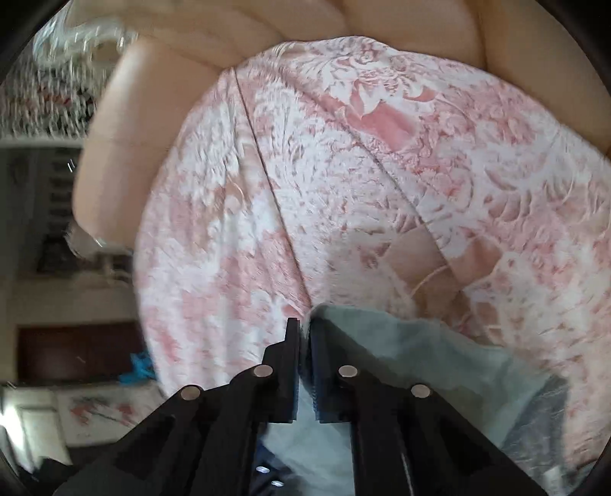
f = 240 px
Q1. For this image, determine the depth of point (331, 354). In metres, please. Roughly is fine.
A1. 0.09 m

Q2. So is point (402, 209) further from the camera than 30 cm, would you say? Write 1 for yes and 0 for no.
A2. 0

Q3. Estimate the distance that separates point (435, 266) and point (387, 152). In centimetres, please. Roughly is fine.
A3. 6 cm

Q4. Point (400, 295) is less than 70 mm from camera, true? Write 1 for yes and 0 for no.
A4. 0

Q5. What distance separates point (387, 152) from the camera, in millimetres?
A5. 111 mm

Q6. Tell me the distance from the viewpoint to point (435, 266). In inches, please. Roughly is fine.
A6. 4 in

